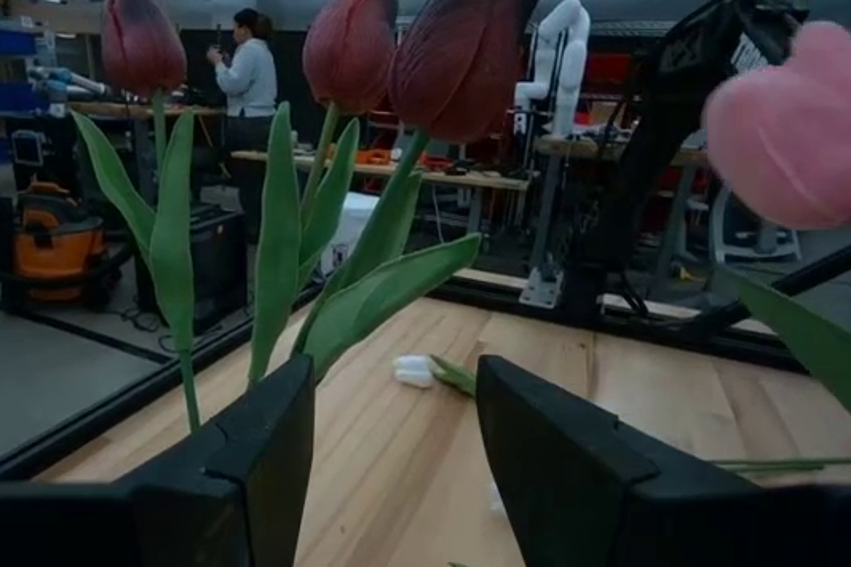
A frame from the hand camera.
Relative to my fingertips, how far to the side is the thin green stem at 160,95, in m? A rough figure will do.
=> It's 0.10 m left.
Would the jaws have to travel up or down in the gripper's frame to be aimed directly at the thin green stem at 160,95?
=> The gripper should go up.
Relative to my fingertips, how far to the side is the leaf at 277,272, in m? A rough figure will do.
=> It's 0.04 m left.
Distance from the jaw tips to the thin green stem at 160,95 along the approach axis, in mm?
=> 145 mm or so.
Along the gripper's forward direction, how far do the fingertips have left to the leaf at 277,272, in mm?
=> 77 mm.
